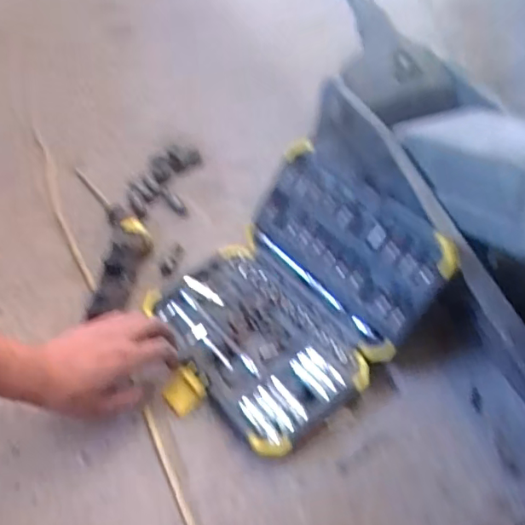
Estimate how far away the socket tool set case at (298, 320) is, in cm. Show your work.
Opposite edges: (392, 197), (178, 414)
Physical size ~ 33.1 cm
Apparent size = sqrt((392 - 178)**2 + (414 - 197)**2) = 305 px
Focal length ~ 550 px
Depth = focal length * physical size / apparent size = 550 * 33.1 / 305 = 59.7 cm
